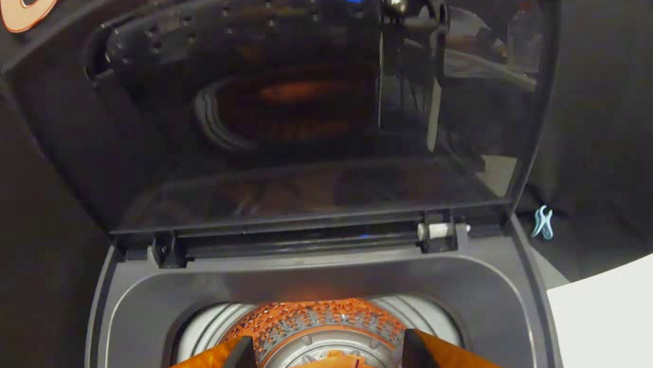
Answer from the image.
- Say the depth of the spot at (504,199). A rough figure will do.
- around 9 in
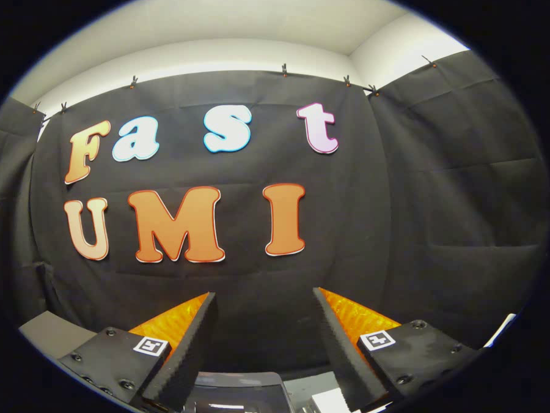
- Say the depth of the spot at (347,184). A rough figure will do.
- around 34 in
